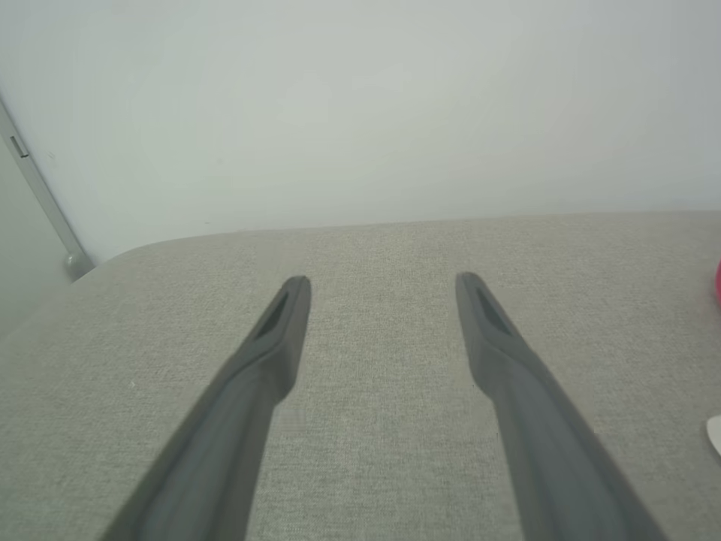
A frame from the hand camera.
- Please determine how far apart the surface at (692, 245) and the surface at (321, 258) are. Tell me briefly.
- It comes to 37.6 cm.
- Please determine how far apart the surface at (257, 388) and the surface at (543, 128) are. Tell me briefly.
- It comes to 61.3 cm.
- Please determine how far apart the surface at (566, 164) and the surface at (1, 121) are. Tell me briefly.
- It comes to 93.8 cm.
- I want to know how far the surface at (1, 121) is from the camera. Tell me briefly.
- 63.0 cm or so.
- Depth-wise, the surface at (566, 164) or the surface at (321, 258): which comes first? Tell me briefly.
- The surface at (321, 258) is in front.
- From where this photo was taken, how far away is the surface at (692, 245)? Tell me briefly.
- Roughly 32.6 cm from the viewpoint.
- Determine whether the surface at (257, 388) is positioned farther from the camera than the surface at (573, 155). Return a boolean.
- false
